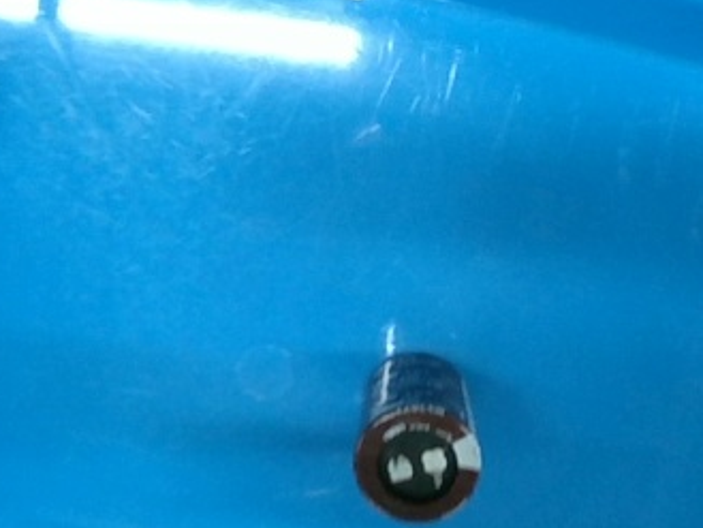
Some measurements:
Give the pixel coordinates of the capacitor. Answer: (419, 439)
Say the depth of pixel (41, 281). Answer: 9.1 inches
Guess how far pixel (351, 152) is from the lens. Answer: 8.7 inches
